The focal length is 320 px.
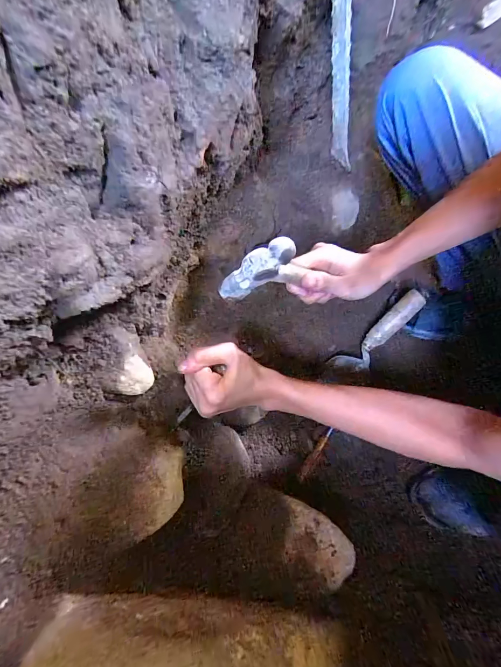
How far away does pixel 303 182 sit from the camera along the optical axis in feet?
1.935

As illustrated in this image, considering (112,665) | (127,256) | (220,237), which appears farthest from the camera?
(220,237)

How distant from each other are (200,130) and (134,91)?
10.0cm

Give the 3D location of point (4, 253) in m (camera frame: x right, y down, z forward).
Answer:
(-0.181, -0.059, 0.236)

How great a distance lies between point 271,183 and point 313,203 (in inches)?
3.55

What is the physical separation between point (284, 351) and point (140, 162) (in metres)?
0.389

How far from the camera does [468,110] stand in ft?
1.410

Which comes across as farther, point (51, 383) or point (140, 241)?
point (51, 383)

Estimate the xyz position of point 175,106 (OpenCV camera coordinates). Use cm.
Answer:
(-7.4, -22.7, 32.0)

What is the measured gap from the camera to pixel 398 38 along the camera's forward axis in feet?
1.978

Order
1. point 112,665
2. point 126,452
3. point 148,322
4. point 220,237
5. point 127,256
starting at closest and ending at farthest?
point 112,665 → point 127,256 → point 126,452 → point 148,322 → point 220,237

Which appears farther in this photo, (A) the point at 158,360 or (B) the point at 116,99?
(A) the point at 158,360

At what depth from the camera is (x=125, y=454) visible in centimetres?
35.9

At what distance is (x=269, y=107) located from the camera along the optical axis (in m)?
0.511

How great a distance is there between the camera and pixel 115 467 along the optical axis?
0.350 metres

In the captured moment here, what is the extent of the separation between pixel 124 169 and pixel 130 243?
2.66 inches

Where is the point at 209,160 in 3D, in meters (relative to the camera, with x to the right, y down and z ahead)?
(-0.050, -0.211, 0.390)

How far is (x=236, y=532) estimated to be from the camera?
0.435m

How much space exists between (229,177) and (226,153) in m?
0.047

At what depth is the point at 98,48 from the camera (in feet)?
0.762

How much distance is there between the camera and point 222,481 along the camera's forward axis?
492 millimetres

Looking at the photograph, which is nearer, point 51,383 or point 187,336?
point 51,383

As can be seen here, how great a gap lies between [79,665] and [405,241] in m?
0.487
